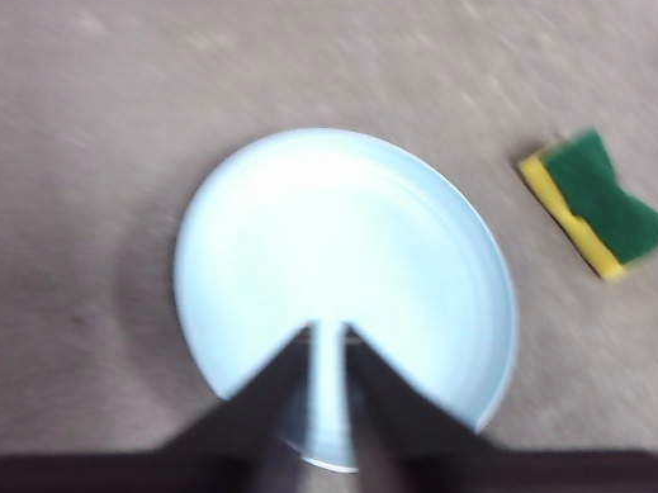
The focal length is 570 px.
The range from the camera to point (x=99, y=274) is 12.0 inches.
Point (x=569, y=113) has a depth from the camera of 19.6 inches.
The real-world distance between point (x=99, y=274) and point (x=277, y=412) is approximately 9.5 inches.
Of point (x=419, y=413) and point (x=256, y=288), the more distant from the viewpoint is point (x=256, y=288).
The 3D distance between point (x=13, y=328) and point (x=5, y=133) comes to 4.5 inches.
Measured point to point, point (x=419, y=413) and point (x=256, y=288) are 9.6 inches apart.
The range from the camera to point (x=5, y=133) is 12.6 inches.
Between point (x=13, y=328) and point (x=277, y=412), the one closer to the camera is point (x=277, y=412).
